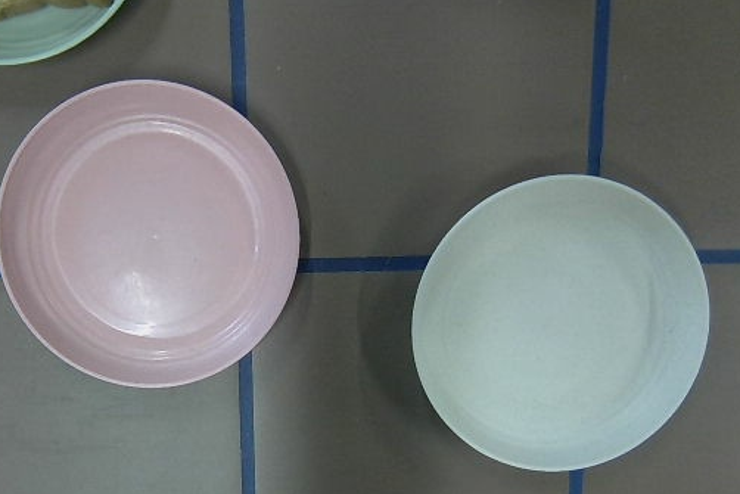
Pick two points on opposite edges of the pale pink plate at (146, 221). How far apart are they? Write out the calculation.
Actual span ≈ 20.1 cm
Edge pixels: (147, 81), (147, 385)
Apparent span = 385 − 81 = 304 px
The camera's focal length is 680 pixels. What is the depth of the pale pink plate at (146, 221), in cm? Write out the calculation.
Depth = focal length × actual span / apparent span = 680 × 20.1 / 304 = 45.0 cm
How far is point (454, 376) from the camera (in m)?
0.482
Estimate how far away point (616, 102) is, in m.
0.465
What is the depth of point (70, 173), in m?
0.462
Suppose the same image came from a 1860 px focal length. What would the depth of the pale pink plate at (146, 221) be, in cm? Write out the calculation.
Depth = focal length × actual span / apparent span = 1860 × 20.1 / 304 = 123.0 cm
